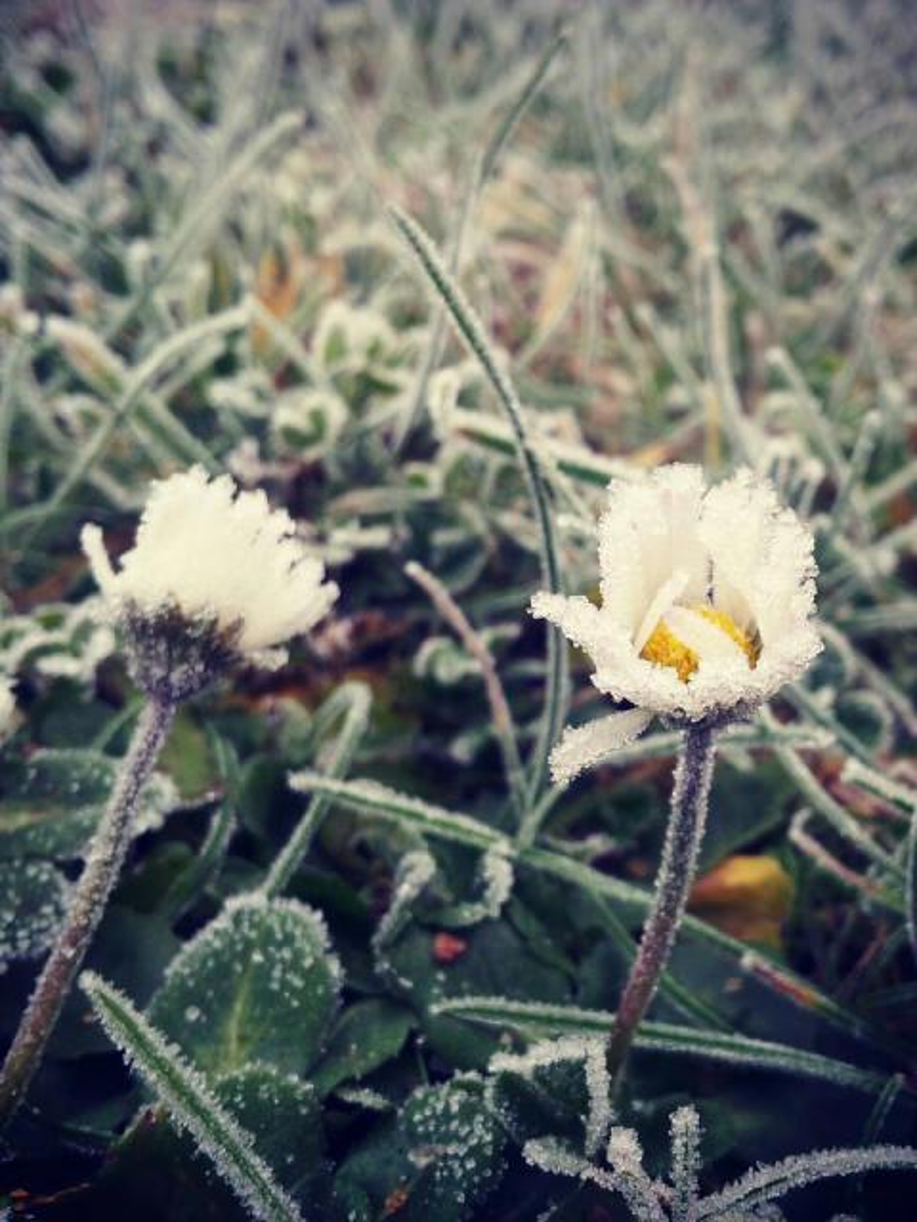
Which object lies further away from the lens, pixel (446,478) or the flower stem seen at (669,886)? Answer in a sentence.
Seen from the camera, of pixel (446,478) and the flower stem seen at (669,886) the further one is pixel (446,478).
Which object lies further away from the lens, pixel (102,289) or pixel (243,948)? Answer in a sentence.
Seen from the camera, of pixel (102,289) and pixel (243,948) the further one is pixel (102,289).
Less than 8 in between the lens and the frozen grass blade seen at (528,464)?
yes
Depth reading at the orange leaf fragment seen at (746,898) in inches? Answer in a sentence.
The orange leaf fragment seen at (746,898) is at a depth of 4.8 in.
